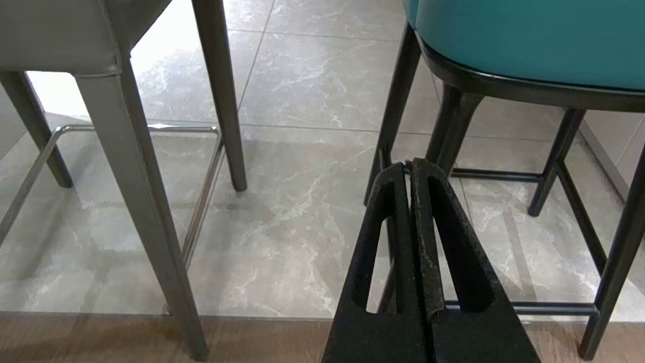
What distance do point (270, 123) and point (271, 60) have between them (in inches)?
14.63

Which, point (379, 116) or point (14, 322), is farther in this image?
point (379, 116)

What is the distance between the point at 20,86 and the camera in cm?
94.3

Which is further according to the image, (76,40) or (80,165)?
(80,165)

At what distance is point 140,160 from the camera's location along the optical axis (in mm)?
524

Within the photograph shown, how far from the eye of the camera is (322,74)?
155.1 centimetres

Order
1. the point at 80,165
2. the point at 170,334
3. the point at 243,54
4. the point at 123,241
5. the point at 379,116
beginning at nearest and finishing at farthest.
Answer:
the point at 170,334
the point at 123,241
the point at 80,165
the point at 379,116
the point at 243,54

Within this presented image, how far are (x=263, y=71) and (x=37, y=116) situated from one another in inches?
28.06

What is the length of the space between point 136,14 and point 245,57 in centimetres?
116.3

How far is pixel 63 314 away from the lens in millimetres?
872

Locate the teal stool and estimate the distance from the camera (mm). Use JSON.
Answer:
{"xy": [598, 5], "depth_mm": 359}

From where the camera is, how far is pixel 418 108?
141.8cm

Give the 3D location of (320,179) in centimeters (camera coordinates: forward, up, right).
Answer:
(115.7, 0.4, -0.4)

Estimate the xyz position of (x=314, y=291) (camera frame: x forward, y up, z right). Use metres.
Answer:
(0.907, -0.218, -0.016)

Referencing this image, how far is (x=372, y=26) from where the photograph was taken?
1.843 m

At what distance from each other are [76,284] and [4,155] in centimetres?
48.3

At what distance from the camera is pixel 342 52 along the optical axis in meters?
1.668

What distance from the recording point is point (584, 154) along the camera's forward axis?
1.252 m
